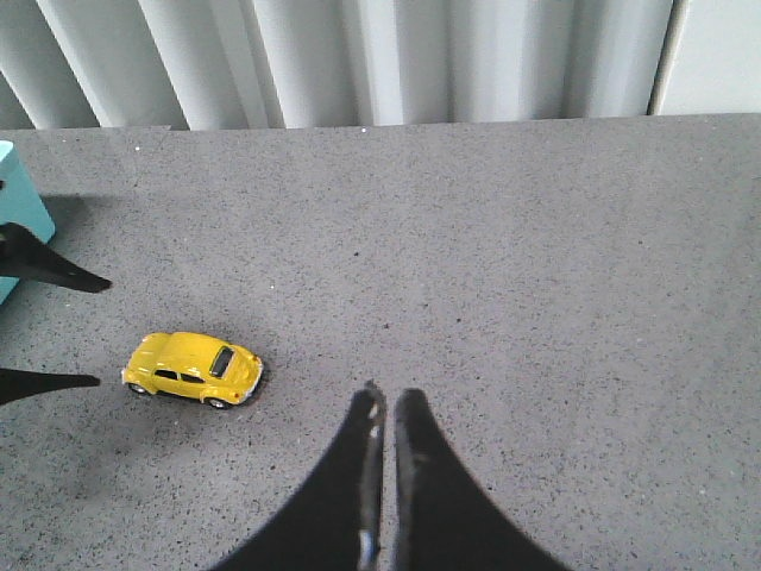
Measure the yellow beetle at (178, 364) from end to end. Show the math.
Actual span ≈ 10.3 cm
Opposite edges: (132, 356), (258, 380)
Span in the image = sqrt((258 - 132)^2 + (380 - 356)^2) = 128 px
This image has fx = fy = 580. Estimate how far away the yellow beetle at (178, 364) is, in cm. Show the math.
Distance from the camera = focal length * actual span / span in the image = 580 * 10.3 / 128 = 46.7 cm
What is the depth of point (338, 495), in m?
0.077
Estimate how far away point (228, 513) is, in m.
0.391
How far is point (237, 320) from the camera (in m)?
0.506
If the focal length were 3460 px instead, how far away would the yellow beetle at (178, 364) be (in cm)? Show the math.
Distance from the camera = focal length * actual span / span in the image = 3460 * 10.3 / 128 = 278.4 cm
